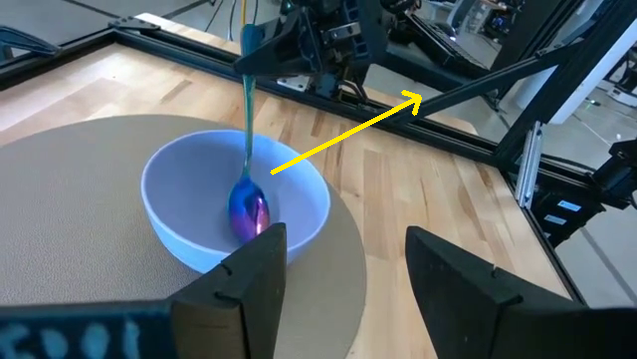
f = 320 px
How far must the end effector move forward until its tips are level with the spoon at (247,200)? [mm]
172mm
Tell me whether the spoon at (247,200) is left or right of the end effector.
left
